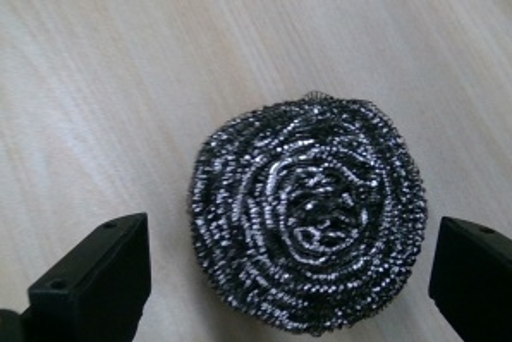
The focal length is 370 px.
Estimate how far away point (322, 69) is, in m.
0.121
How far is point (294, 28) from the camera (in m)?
0.121
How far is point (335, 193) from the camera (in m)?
0.081
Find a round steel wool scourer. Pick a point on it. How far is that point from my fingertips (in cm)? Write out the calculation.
Where the fingertips would meet: at (283, 227), depth ≈ 11.2 cm
Round steel wool scourer: at (308, 201), depth ≈ 8.1 cm
Forward = object depth - fingertip depth = 8.1 - 11.2 = -3.1 cm
Right of the fingertips ≈ 0.3 cm
Down from the fingertips ≈ -0.7 cm
Straight-line distance = sqrt(forward^2 + right^2 + down^2) = sqrt((-3.1)^2 + 0.3^2 + (-0.7)^2) = 3.2 cm
